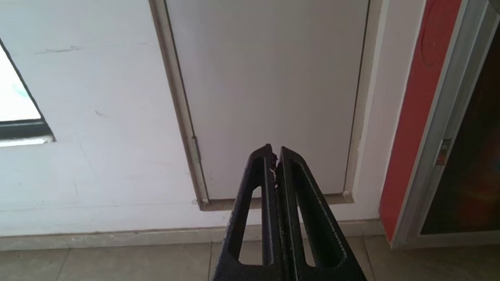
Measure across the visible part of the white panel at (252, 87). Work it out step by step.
Real size ≈ 50.4 cm
Opposite edges: (182, 87), (357, 87)
Size in pixels = 357 - 182 = 175 px
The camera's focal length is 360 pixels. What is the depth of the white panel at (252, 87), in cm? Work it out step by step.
Distance = focal length · real size / size in pixels = 360 · 50.4 / 175 = 103.7 cm
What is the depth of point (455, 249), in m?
1.29
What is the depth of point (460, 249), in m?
1.29
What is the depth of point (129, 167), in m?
1.20
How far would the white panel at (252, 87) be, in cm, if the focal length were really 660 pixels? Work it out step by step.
Distance = focal length · real size / size in pixels = 660 · 50.4 / 175 = 190.1 cm
